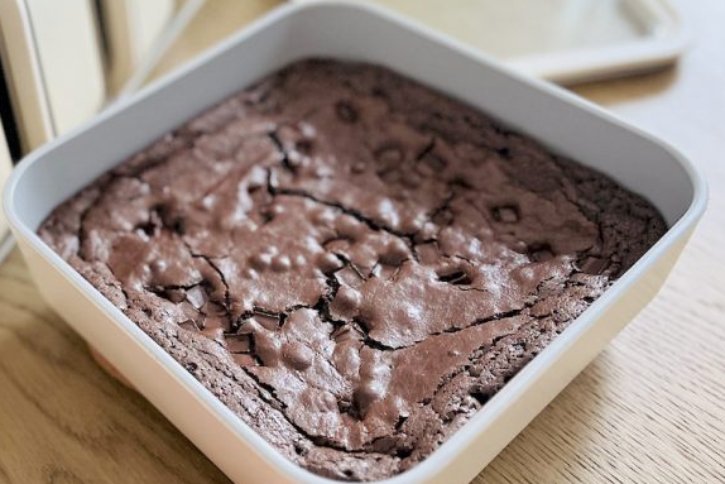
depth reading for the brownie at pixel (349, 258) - 54.9 centimetres
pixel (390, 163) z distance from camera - 59.3 centimetres
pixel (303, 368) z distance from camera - 50.6 centimetres
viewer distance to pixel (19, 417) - 54.3 centimetres
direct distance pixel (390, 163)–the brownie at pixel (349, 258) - 6.5 centimetres
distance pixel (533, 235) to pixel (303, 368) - 11.9 centimetres
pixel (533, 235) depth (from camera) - 54.9 centimetres
